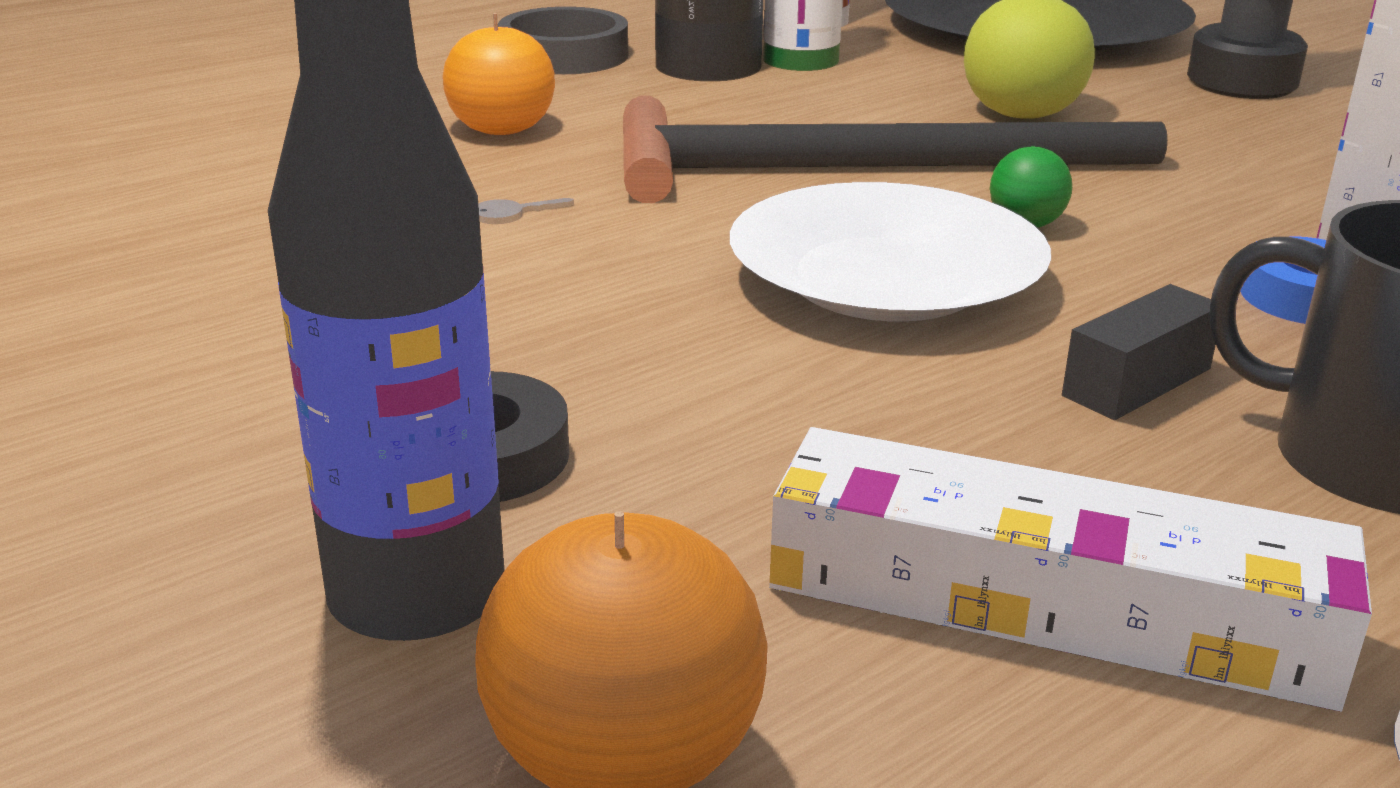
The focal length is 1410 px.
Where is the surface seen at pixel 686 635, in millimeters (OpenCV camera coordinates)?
(-3, 61, 357)

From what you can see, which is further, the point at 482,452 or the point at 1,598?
the point at 1,598

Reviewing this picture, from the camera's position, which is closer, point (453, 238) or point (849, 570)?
point (453, 238)

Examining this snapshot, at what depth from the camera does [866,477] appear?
0.47 m

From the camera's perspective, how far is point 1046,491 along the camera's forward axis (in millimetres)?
461

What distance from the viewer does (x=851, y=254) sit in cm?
71.2

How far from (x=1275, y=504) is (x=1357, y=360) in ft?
0.20

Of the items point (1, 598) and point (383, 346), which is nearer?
point (383, 346)

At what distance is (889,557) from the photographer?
1.492 feet

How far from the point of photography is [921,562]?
0.45m

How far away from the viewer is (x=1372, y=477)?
52.0 centimetres

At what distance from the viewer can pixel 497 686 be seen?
1.200ft

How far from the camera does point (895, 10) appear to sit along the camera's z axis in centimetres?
107.6

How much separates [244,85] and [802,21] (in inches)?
15.17

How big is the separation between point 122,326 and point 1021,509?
1.374 feet

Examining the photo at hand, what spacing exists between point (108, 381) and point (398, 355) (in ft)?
0.84

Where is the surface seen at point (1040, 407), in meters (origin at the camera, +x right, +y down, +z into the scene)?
(0.142, 0.006, 0.587)
